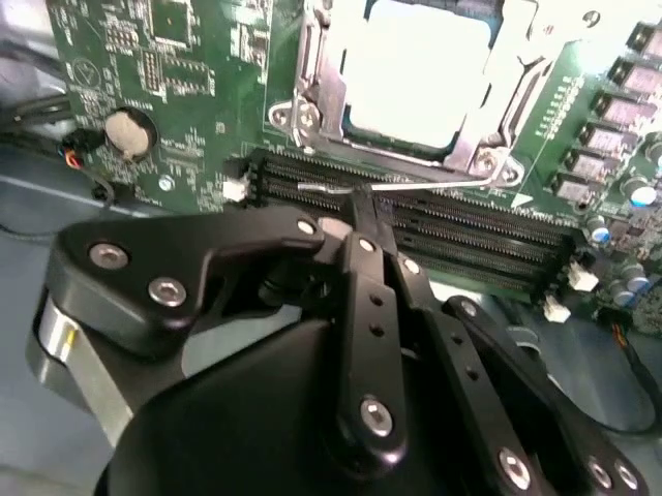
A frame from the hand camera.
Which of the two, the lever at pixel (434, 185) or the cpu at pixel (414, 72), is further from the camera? the lever
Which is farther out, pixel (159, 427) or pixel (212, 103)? pixel (212, 103)
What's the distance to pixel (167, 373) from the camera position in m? 0.071 metres
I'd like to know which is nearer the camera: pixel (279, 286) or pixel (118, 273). pixel (118, 273)
